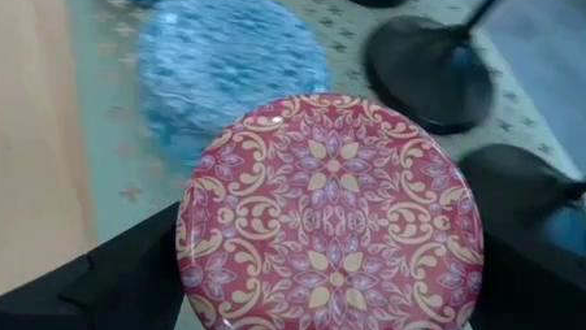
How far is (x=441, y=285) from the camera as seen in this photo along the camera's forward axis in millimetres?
78

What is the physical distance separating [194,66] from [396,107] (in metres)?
0.100

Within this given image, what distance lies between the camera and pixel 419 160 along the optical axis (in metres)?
0.086

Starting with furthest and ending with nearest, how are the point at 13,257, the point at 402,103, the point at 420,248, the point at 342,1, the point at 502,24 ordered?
1. the point at 502,24
2. the point at 13,257
3. the point at 342,1
4. the point at 402,103
5. the point at 420,248

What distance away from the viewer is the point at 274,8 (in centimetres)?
14.5

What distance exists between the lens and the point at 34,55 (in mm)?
301

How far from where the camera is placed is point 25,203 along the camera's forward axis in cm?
25.4

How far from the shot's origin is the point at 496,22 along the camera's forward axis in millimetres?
2028

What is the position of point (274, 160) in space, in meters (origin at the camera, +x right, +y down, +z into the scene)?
(-0.004, -0.001, 0.084)

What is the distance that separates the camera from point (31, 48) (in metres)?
0.303

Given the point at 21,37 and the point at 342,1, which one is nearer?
the point at 342,1

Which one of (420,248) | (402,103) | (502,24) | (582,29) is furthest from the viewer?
(582,29)

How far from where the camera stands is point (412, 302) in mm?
77

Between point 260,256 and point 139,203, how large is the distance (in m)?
0.075

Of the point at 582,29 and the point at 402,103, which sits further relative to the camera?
the point at 582,29

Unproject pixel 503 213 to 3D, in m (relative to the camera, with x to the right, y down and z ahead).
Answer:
(0.084, 0.019, 0.170)

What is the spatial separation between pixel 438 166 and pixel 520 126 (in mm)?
153

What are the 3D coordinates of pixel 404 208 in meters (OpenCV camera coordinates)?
(0.022, 0.008, 0.083)

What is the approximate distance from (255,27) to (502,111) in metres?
0.141

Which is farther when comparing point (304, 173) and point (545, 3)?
point (545, 3)

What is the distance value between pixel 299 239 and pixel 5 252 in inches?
9.19

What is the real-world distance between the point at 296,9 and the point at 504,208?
0.130 metres

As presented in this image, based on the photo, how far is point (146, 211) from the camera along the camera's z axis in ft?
0.452
